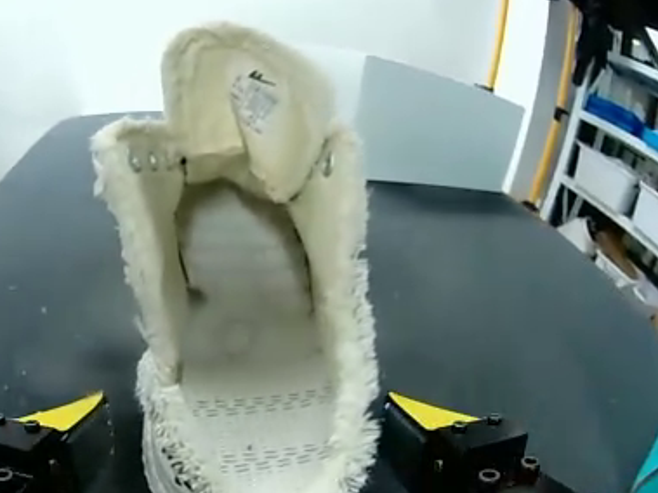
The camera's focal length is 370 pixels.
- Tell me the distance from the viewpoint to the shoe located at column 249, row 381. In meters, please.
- Somewhere near 0.137 m.
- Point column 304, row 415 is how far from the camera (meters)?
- Close to 0.128 m.
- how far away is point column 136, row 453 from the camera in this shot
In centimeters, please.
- That's 10.4 cm.
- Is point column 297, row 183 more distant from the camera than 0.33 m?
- no
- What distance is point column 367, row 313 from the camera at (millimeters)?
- It's 116 mm away.
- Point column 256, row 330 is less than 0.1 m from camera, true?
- no
